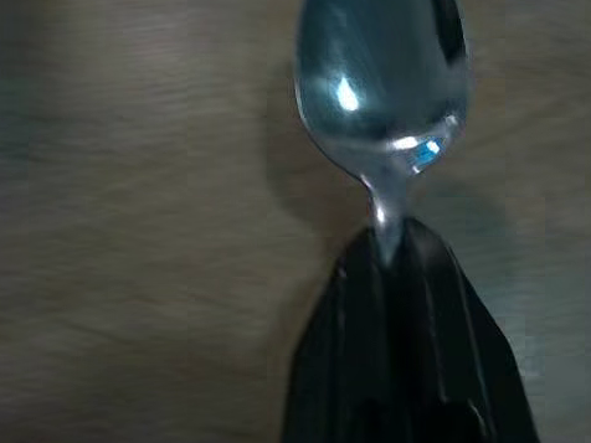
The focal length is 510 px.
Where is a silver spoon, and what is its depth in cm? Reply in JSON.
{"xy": [384, 77], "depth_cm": 10.1}
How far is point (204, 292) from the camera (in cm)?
10.6
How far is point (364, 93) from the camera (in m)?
0.100
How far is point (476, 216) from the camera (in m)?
0.121
